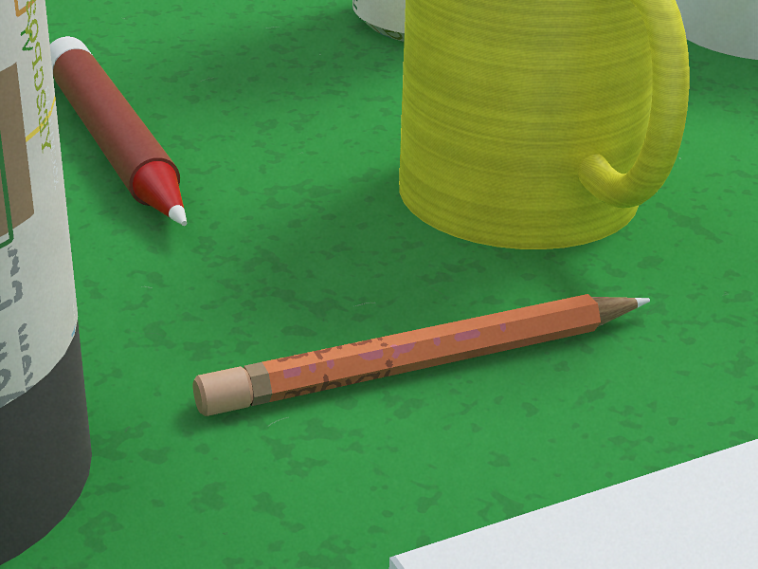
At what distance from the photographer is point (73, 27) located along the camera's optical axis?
1.912 ft

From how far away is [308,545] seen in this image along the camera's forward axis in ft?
1.029

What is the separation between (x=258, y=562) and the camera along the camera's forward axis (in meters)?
0.309

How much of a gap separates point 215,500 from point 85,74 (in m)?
0.223

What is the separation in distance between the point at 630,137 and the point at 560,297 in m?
0.057

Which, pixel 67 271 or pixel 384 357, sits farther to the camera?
pixel 384 357

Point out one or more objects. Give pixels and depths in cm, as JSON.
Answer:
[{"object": "marker", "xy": [117, 129], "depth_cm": 46.1}]

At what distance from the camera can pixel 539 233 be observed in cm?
42.9

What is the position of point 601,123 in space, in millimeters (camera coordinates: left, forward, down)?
(-66, 414, -48)

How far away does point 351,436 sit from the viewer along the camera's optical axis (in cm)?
34.8

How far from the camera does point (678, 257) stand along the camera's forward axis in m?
0.429

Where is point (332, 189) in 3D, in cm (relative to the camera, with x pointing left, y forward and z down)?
(1.6, 46.3, -3.2)

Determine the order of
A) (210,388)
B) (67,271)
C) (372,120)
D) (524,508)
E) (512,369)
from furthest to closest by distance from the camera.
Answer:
(372,120), (512,369), (210,388), (524,508), (67,271)

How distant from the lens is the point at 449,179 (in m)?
0.429

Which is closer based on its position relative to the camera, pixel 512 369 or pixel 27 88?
pixel 27 88

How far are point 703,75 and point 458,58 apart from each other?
182 mm

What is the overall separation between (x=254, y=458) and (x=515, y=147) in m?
0.132

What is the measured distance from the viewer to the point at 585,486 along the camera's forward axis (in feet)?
1.096
